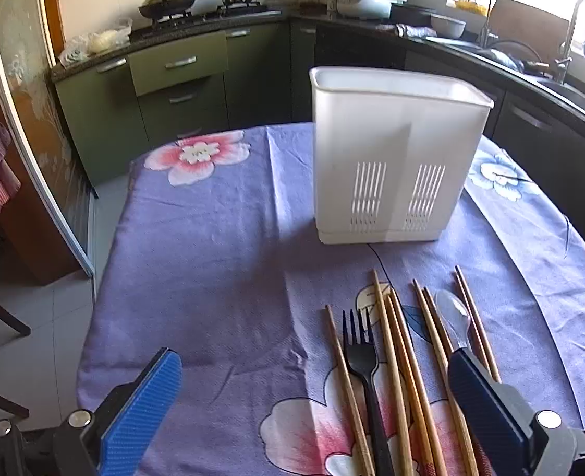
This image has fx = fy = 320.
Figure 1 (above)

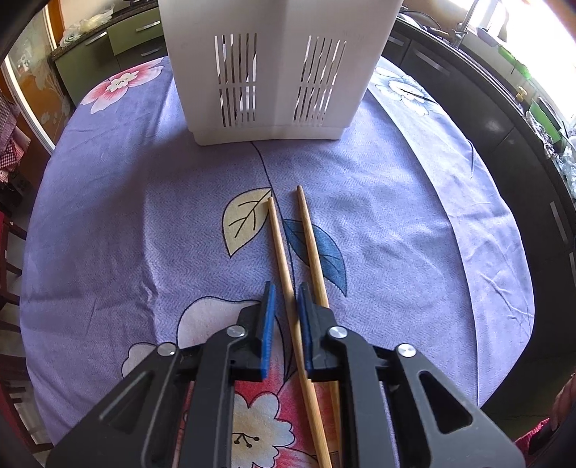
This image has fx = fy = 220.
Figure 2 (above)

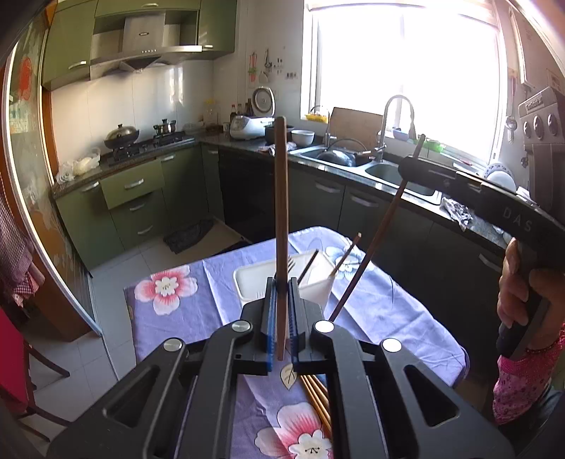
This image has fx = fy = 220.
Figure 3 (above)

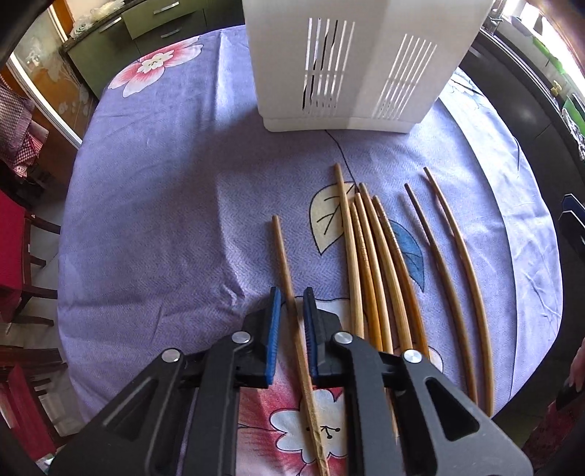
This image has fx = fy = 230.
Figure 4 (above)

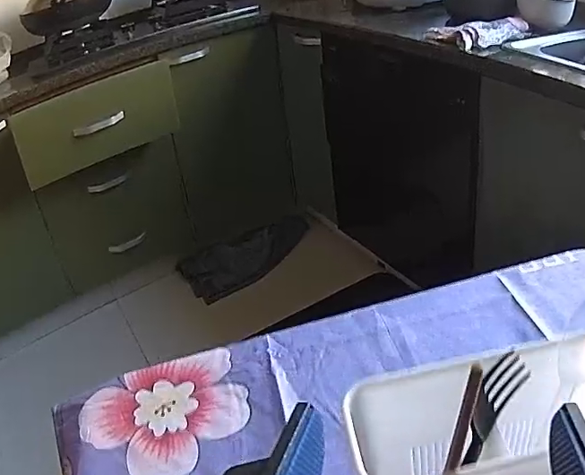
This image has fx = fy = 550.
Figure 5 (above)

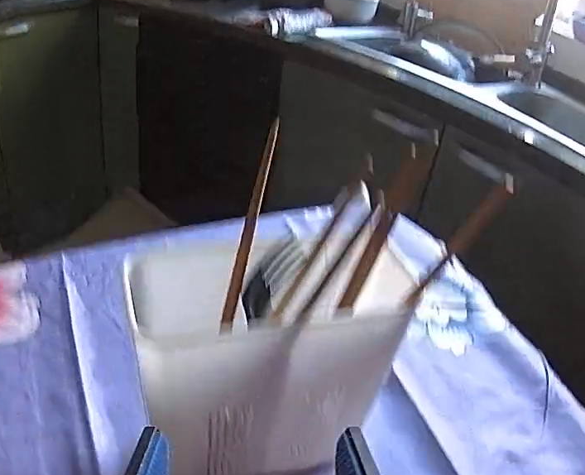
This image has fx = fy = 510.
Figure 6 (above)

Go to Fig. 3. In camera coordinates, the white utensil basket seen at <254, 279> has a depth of 13 inches.
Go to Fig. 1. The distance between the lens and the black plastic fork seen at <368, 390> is 8 inches.
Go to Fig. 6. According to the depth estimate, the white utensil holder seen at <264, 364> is 9 inches from the camera.
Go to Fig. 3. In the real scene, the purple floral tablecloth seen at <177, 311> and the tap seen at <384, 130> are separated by 49 inches, point to point.
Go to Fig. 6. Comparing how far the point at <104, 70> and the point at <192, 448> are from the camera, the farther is the point at <104, 70>.
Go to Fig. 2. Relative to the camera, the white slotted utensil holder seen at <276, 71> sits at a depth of 4 inches.
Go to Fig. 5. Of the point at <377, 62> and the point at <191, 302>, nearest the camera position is the point at <377, 62>.
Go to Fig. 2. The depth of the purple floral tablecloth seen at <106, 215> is 5 inches.
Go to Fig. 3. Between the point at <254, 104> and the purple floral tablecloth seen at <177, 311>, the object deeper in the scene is the point at <254, 104>.
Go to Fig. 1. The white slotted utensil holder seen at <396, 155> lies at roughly 9 inches from the camera.
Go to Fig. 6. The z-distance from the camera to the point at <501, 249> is 33 inches.
